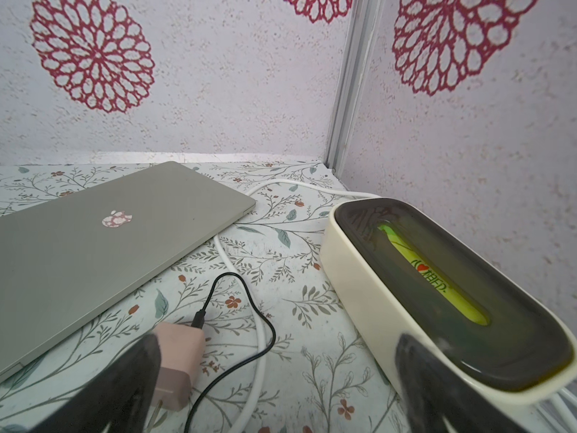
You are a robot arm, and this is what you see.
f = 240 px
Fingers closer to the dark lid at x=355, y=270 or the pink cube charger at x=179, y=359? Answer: the pink cube charger
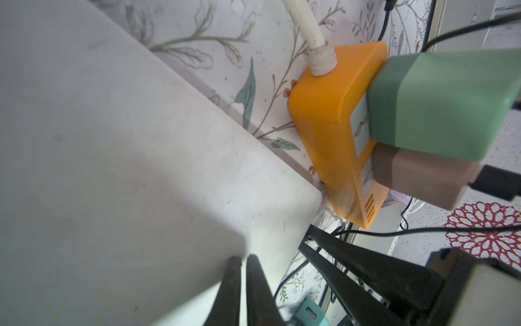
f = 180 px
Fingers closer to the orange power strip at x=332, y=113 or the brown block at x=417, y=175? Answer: the orange power strip
